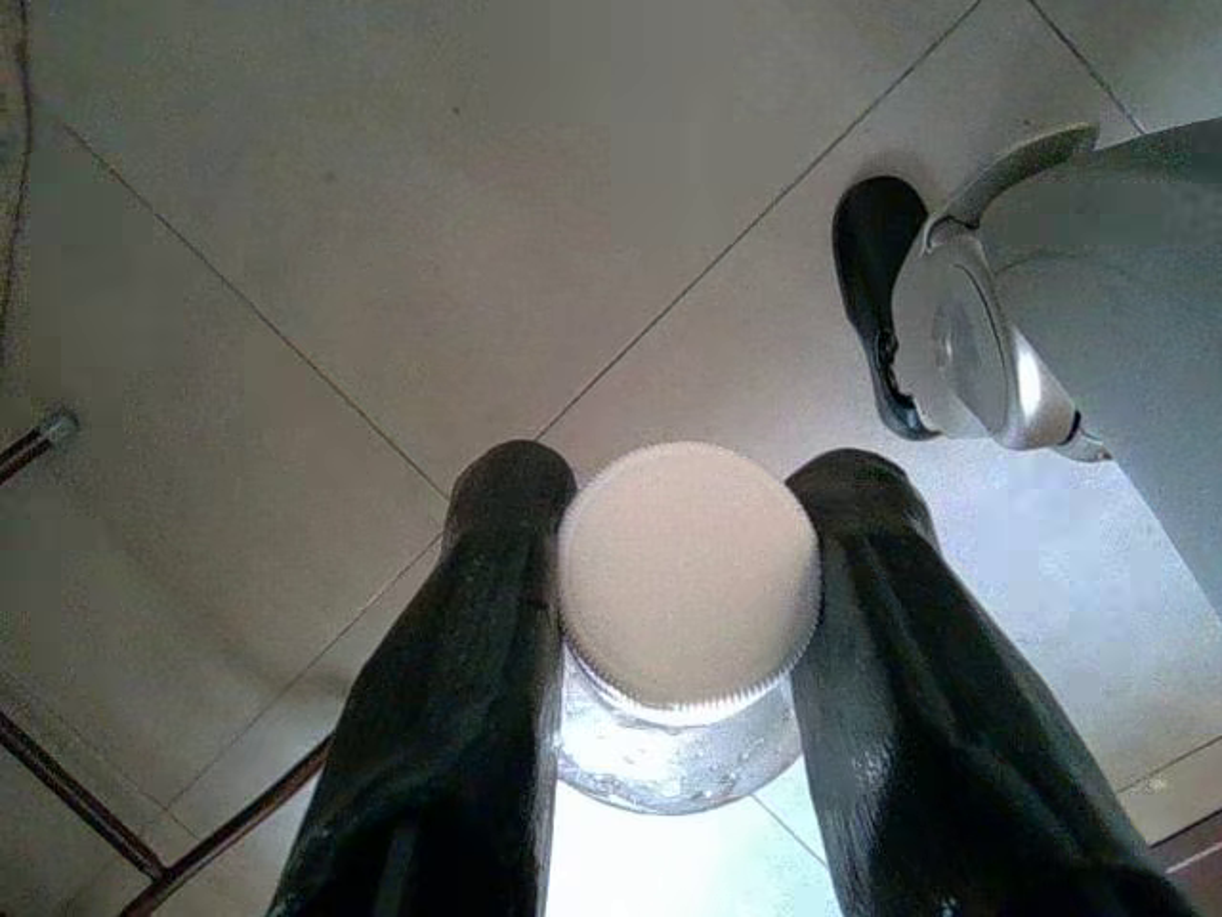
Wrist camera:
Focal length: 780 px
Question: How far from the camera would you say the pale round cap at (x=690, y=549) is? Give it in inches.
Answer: It's 3.1 inches away.

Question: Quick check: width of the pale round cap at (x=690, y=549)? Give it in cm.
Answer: Probably around 2.6 centimeters.

